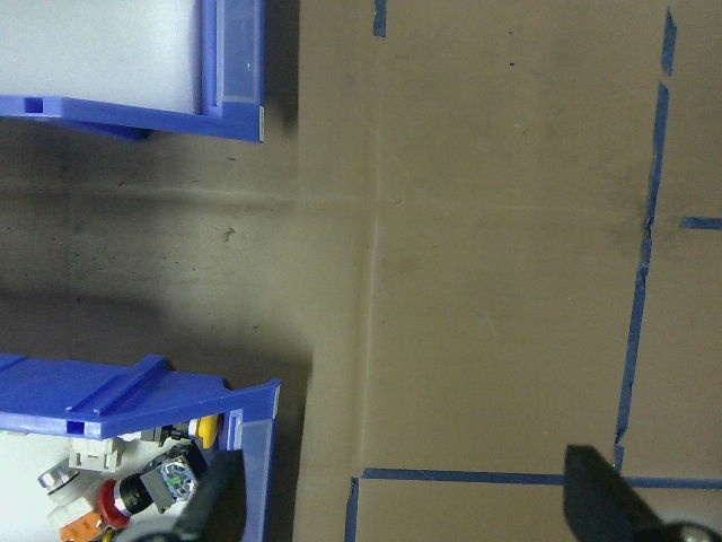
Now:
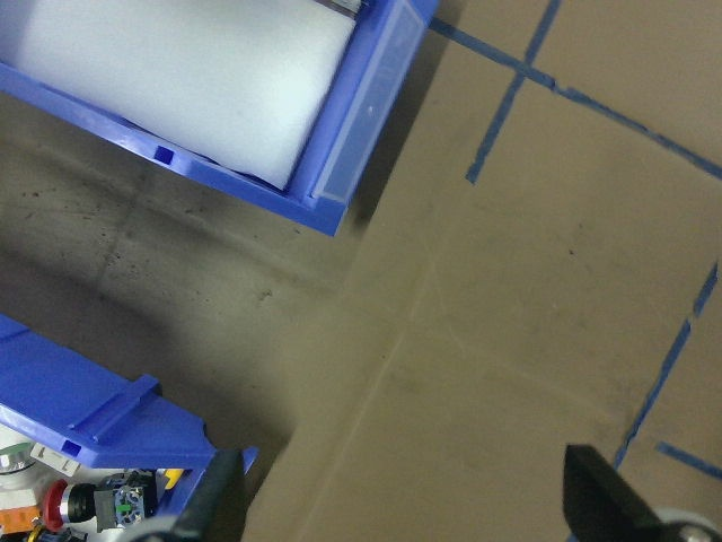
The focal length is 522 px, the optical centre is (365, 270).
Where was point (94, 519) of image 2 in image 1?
[153, 503]
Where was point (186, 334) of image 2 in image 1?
[171, 302]
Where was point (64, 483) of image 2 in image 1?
[113, 482]
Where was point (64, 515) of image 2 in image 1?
[123, 509]
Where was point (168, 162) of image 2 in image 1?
[41, 109]
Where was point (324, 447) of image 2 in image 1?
[348, 358]
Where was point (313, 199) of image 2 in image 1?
[217, 106]
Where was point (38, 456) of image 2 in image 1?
[77, 465]
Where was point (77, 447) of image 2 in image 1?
[80, 424]
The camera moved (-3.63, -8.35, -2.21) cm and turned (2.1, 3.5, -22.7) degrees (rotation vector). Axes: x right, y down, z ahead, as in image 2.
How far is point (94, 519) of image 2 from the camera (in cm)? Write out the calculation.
In image 1: (153, 503)
Lens distortion: small
Corrected for the turn = (153, 503) rotated by (-2.1, -3.5, 22.7) degrees = (30, 422)
Disparity in y = 422 - 519 = -97 px
Pixels from centre = 422 - 270 = 152 px
Depth = (focal length × move down - pixels from centre × move ahead) / disparity = (522 × (-8.35) - 152 × (-2.21)) / (-97) = (-4358.7 - (-335.92)) / (-97) = -4022.78 / (-97) = 41.5 cm
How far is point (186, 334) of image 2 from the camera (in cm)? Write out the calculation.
In image 1: (171, 302)
Lens distortion: small
Corrected for the turn = (171, 302) rotated by (-2.1, -3.5, 22.7) degrees = (134, 236)
Disparity in y = 236 - 334 = -98 px
Pixels from centre = 236 - 270 = -34 px
Depth = (focal length × move down - pixels from centre × move ahead) / disparity = (522 × (-8.35) - (-34) × (-2.21)) / (-98) = (-4358.7 - 75.14) / (-98) = -4433.84 / (-98) = 45.2 cm
